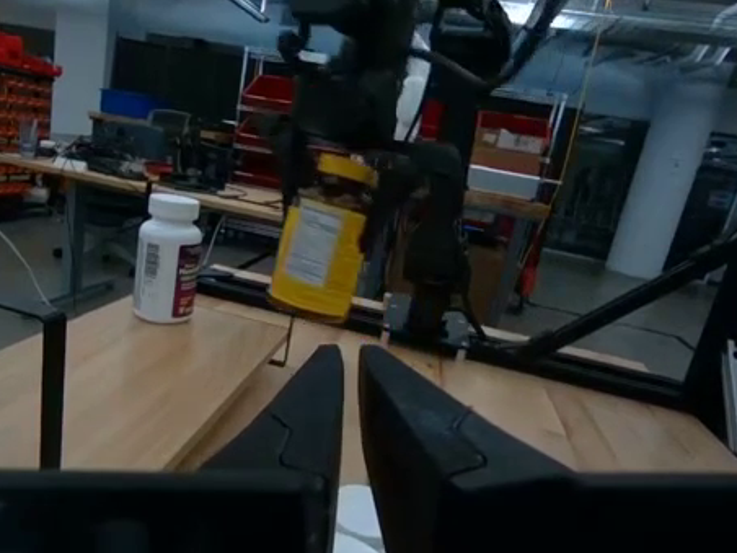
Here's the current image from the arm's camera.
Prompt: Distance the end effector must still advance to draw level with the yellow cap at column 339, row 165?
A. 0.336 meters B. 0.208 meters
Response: A

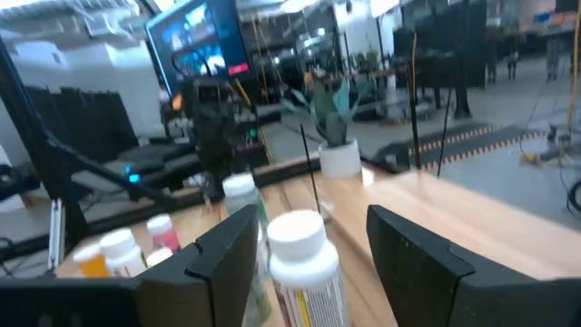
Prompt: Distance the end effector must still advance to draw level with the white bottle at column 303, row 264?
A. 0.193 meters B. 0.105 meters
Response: B

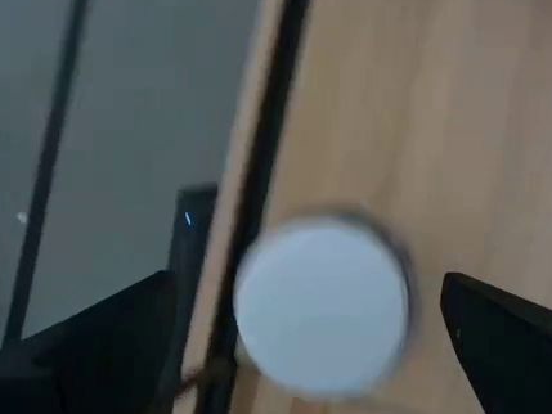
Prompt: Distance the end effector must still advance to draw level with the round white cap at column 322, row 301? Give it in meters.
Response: 0.008 meters

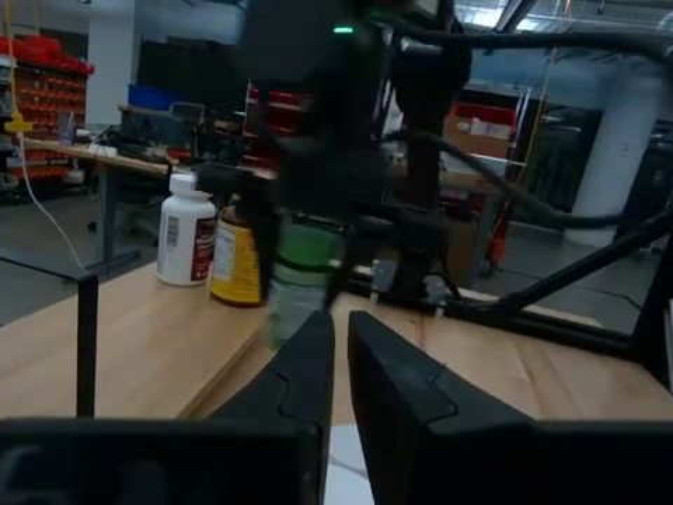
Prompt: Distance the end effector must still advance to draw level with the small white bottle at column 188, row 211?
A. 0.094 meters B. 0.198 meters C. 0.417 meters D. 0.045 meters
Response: C

